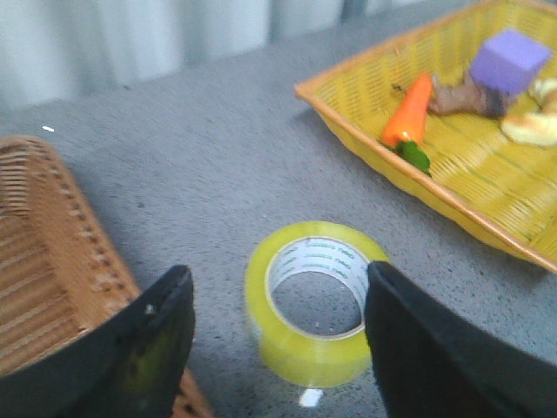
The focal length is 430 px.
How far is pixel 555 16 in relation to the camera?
0.56 m

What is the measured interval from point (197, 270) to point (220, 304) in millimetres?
36

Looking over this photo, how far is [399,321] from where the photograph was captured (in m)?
0.09

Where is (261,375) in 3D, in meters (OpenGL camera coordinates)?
(-0.013, -0.131, -0.308)

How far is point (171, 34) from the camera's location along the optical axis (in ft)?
1.77

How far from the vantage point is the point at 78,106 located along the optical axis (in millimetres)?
478

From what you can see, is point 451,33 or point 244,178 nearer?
point 244,178

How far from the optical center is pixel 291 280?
0.36m

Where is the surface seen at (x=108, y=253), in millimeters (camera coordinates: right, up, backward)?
(-114, -41, -287)

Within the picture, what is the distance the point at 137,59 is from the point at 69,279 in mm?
321

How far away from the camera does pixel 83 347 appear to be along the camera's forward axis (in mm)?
76

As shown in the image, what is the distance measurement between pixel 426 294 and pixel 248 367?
9.76 inches

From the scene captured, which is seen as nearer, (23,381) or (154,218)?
(23,381)

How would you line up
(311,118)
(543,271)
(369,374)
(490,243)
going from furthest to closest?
(311,118), (543,271), (490,243), (369,374)

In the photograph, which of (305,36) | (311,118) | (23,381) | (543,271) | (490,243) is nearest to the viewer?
(23,381)

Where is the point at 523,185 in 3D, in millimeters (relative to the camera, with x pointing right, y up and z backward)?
(248, 6, -439)

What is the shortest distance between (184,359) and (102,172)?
35.1cm

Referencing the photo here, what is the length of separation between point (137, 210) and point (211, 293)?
0.356 ft

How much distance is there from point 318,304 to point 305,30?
1.456 ft

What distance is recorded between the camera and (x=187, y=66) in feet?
1.79

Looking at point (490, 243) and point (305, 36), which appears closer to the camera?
point (490, 243)

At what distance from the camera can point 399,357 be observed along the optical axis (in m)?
0.09

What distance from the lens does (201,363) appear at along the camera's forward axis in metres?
0.31
